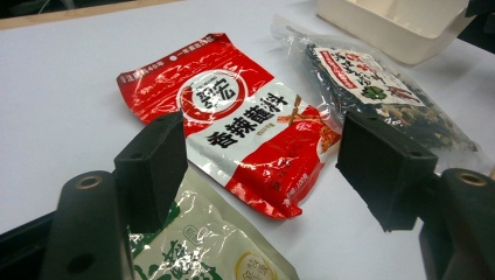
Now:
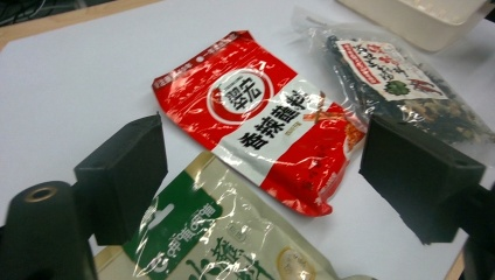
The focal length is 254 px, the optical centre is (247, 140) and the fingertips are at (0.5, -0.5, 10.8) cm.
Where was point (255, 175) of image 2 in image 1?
[220, 175]
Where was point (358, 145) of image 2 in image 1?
[333, 147]
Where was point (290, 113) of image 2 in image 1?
[263, 115]
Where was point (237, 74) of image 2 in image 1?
[211, 74]
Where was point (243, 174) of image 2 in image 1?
[208, 173]
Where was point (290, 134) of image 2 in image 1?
[261, 134]
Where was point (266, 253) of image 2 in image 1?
[224, 259]
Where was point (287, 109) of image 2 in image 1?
[261, 110]
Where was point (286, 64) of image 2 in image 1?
[263, 68]
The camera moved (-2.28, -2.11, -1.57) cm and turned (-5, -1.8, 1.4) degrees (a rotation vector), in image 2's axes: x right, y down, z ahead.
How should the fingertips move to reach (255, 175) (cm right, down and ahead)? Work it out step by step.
In image 1: (220, 175)
Lens distortion: small
With the camera's turn undone = (220, 175) rotated by (5, 1.8, -1.4) degrees = (229, 153)
Parallax in x = 229 - 255 = -26 px
Pixels from centre = 229 - 247 = -18 px
Depth = (focal length * move right - pixels from centre * move ahead) / parallax = (254 * (-2.28) - (-18) * (-1.57)) / (-26) = (-579.12 - 28.26) / (-26) = -607.38 / (-26) = 23.4 cm
Right of the camera = (x - centre x) * depth / focal length = (255 - 247) * 23.4 / 254 = 0.7 cm
Down from the camera = (y - centre y) * depth / focal length = (175 - 140) * 23.4 / 254 = 3.2 cm
Offset = (right, down, depth) - fingertips = (0.7, 3.2, 23.4) - (0.5, -0.5, 10.8) = (0.2, 3.7, 12.6) cm
Between the fingers? no
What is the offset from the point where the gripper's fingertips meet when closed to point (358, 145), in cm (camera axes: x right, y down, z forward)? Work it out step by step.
In image 1: (333, 147)
Lens distortion: small
With the camera's turn undone = (333, 147) rotated by (5, 1.8, -1.4) degrees = (342, 123)
Parallax in y = 123 - 145 = -22 px
Pixels from centre = 123 - 140 = -17 px
Depth = (focal length * move down - pixels from centre * move ahead) / parallax = (254 * (-2.11) - (-17) * (-1.57)) / (-22) = (-535.94 - 26.69) / (-22) = -562.63 / (-22) = 25.6 cm
Right of the camera = (x - centre x) * depth / focal length = (358 - 247) * 25.6 / 254 = 11.2 cm
Down from the camera = (y - centre y) * depth / focal length = (145 - 140) * 25.6 / 254 = 0.5 cm
Offset = (right, down, depth) - fingertips = (11.2, 0.5, 25.6) - (0.5, -0.5, 10.8) = (10.7, 1.0, 14.8) cm
Between the fingers? no
